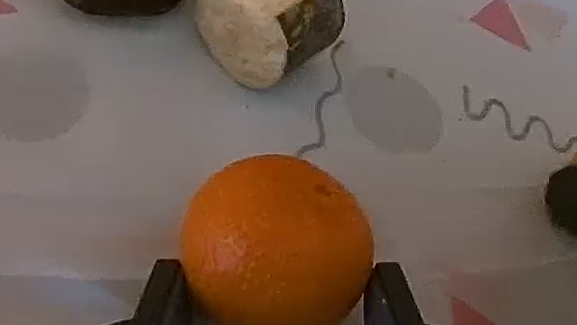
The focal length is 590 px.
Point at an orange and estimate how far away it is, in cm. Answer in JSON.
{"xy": [276, 251], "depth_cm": 10.2}
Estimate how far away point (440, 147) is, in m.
0.17
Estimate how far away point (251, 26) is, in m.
0.14
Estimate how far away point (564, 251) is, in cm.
15.8
